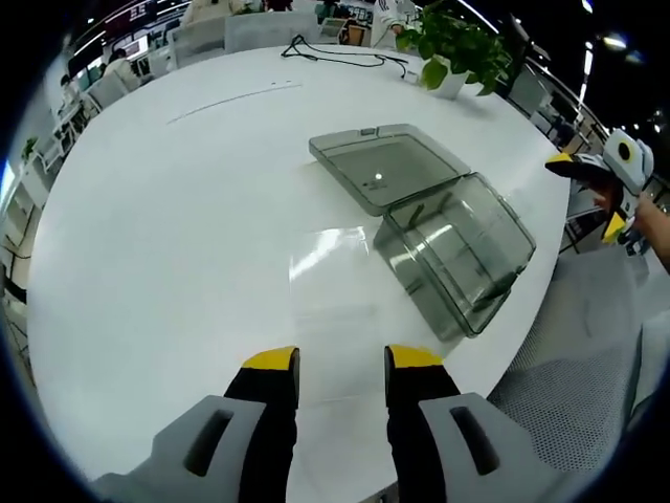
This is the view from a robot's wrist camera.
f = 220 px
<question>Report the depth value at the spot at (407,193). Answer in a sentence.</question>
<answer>Seen from the camera, the spot at (407,193) lies at a depth of 0.196 m.</answer>
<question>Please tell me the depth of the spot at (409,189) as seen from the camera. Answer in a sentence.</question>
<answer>From the viewpoint of this photo, the spot at (409,189) is 0.201 m away.</answer>
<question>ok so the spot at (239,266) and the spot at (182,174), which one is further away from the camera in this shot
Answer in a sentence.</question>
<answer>Of the spot at (239,266) and the spot at (182,174), the more distant from the viewpoint is the spot at (182,174).</answer>
